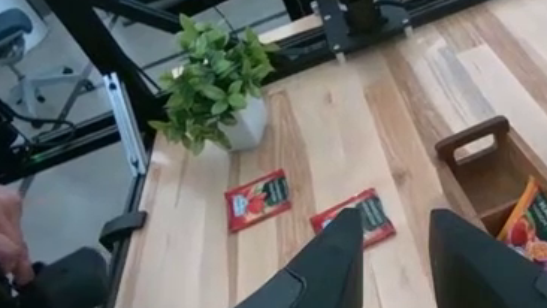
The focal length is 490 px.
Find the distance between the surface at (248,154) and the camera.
63.9 centimeters, roughly.
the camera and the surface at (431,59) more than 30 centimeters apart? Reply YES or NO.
YES
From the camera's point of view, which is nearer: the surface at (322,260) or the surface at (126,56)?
Looks like the surface at (322,260).
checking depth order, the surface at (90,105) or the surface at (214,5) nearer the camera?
Looks like the surface at (214,5).
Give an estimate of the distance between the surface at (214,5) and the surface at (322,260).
Roughly 103.9 centimeters in a straight line.
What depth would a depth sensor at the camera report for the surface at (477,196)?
42.8 centimeters from the camera.
